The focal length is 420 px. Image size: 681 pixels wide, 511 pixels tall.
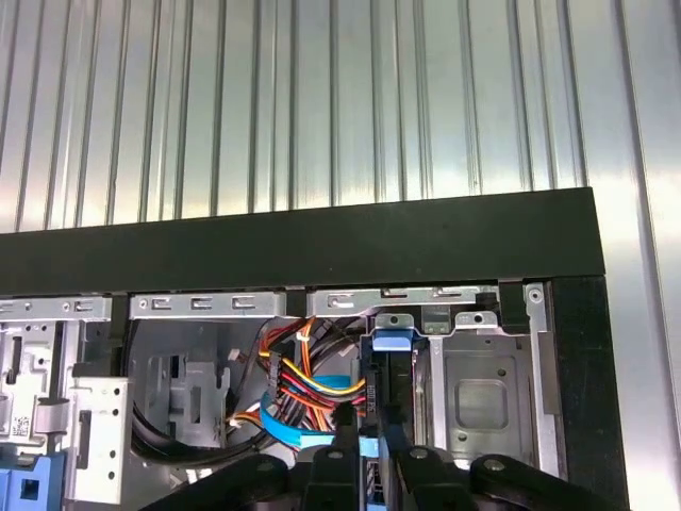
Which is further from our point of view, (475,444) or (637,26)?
(637,26)

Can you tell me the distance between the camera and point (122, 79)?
0.453 meters

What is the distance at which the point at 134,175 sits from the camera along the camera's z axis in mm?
431

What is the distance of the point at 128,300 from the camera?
21.2cm

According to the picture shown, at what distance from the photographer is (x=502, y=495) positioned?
0.323 feet

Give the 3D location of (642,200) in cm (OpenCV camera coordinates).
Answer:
(23.3, -4.6, 32.1)

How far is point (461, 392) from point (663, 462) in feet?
0.463

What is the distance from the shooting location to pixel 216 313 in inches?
7.82

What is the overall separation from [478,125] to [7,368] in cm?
37.3

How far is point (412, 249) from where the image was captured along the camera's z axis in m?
0.176

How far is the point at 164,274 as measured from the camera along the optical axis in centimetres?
20.3

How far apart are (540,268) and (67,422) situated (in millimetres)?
240

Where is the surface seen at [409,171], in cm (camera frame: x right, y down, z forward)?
(6.0, -7.7, 36.6)

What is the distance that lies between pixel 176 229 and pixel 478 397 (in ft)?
0.814

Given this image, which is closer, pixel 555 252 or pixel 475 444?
pixel 555 252

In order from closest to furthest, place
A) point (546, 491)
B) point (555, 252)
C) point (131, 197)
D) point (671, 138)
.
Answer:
point (546, 491) < point (555, 252) < point (671, 138) < point (131, 197)

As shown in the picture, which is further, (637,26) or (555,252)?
(637,26)

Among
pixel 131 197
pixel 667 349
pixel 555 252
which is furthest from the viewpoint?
pixel 131 197

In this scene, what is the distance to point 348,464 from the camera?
0.341 ft

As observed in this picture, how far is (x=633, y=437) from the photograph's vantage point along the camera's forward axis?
0.970 feet

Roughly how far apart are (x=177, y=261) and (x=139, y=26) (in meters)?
0.391

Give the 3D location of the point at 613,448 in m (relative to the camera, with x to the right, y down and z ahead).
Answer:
(0.097, 0.067, 0.148)

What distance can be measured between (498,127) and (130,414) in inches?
13.36
